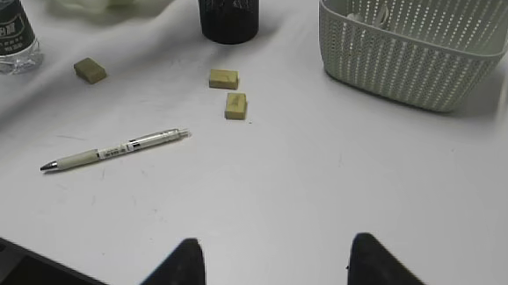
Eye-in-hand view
you're the gripper. is the pen near column 90, row 156 less than 190 millimeters from your fingertips? Format: JSON
Answer: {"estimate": false}
you're the gripper. is the basket near column 417, row 46 less than 500 millimeters from your fingertips? Format: JSON
Answer: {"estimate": true}
